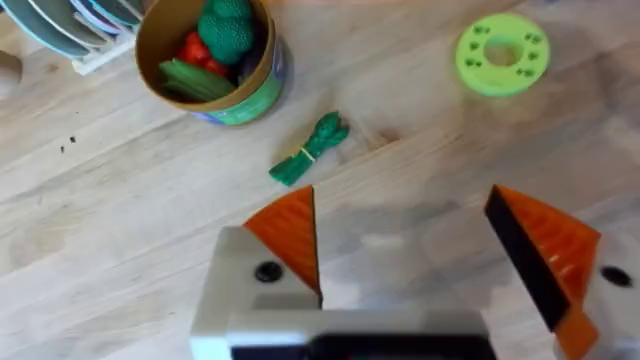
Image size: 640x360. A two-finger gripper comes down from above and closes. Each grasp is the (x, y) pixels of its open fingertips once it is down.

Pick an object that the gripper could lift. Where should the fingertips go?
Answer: [[299, 140], [324, 166]]

